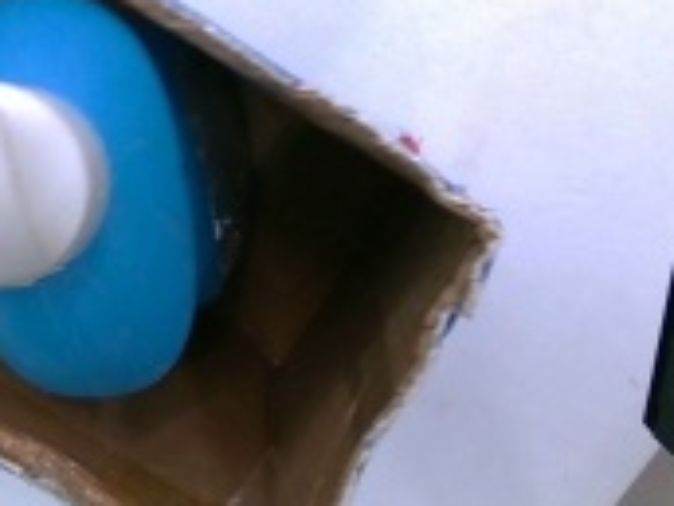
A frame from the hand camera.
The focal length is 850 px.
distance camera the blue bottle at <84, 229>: The range from the camera to the blue bottle at <84, 229> is 13.4cm.
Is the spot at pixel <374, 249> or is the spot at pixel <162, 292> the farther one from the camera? In terms of distance to the camera, between the spot at pixel <374, 249> and the spot at pixel <162, 292> the larger belongs to the spot at pixel <374, 249>.
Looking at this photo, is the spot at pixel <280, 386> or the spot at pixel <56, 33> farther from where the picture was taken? Comparing the spot at pixel <280, 386> with the spot at pixel <56, 33>, the object at greater depth is the spot at pixel <280, 386>.
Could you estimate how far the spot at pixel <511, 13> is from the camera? Along the camera's viewing axis, the spot at pixel <511, 13> is 31.8cm out.
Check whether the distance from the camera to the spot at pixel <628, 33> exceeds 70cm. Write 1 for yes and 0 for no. 0
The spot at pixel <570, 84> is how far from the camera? The image puts the spot at pixel <570, 84> at a depth of 32.4cm.
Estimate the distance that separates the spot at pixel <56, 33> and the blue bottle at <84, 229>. The direct distance between the spot at pixel <56, 33> and the blue bottle at <84, 229> works out to 3.9cm.
